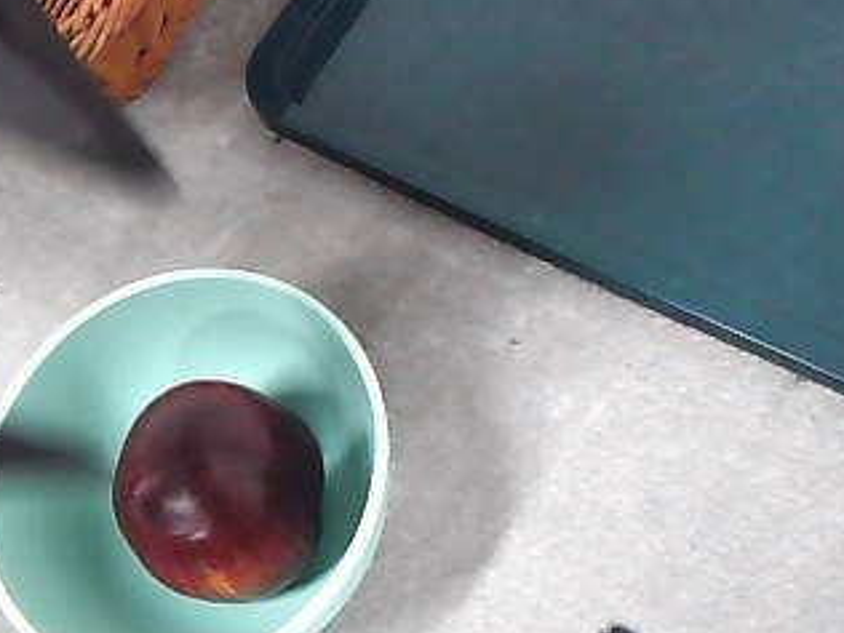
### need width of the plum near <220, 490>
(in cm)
around 5.6cm

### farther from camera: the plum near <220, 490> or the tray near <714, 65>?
the tray

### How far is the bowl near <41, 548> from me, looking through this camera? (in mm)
around 335mm

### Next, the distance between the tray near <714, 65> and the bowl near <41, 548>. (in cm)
around 25.4cm

